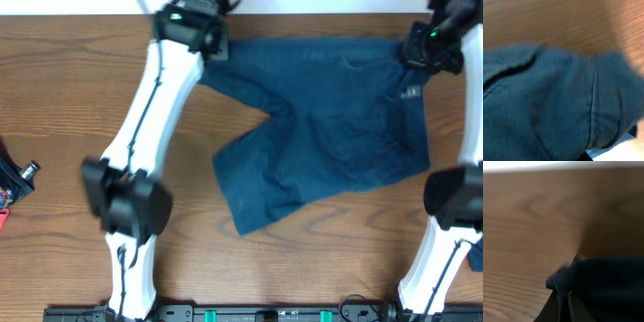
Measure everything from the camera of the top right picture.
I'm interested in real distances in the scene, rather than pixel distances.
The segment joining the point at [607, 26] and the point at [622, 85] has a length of 11.7 cm.
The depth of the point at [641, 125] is 30.8 cm.
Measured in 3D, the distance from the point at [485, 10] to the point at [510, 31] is 6.6 cm.
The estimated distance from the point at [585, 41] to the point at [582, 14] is 5.0 cm.
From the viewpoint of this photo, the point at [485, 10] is 28.7 cm away.
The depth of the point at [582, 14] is 27.4 cm.
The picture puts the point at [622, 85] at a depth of 29.1 cm.
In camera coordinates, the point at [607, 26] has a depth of 27.5 cm.
